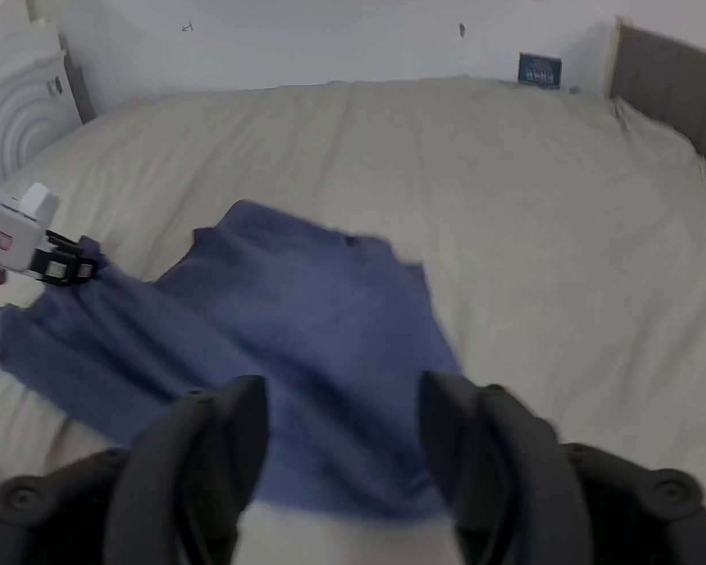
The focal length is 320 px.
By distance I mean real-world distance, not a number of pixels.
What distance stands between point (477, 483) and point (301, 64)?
1.20 meters

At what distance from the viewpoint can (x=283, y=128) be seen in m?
0.60

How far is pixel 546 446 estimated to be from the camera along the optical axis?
0.06m

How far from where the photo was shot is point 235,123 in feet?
2.13

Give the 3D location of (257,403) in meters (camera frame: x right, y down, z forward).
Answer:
(-0.034, 0.044, 0.110)

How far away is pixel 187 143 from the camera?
58.0cm

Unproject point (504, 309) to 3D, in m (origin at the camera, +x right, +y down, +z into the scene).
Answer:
(0.144, 0.029, 0.289)

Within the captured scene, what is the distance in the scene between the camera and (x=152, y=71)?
36.94 inches

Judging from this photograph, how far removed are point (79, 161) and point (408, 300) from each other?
2.788ft

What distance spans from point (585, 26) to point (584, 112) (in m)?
0.49

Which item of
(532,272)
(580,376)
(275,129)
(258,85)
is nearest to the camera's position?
(580,376)

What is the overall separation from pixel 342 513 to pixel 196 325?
183 mm

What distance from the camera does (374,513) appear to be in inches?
6.80

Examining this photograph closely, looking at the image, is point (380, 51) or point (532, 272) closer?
point (532, 272)

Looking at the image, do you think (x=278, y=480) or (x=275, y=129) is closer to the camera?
(x=278, y=480)

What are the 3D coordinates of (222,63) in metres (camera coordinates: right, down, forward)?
(-0.483, -0.782, 0.932)

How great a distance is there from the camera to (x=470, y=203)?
398 millimetres

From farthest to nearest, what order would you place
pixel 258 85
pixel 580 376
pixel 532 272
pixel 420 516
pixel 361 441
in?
pixel 258 85, pixel 532 272, pixel 580 376, pixel 361 441, pixel 420 516

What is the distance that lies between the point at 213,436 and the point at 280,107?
2.627 ft

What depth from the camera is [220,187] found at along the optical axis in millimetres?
447

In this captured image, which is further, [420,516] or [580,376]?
[580,376]

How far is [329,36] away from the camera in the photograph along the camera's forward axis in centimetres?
86.3

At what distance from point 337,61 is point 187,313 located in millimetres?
1026
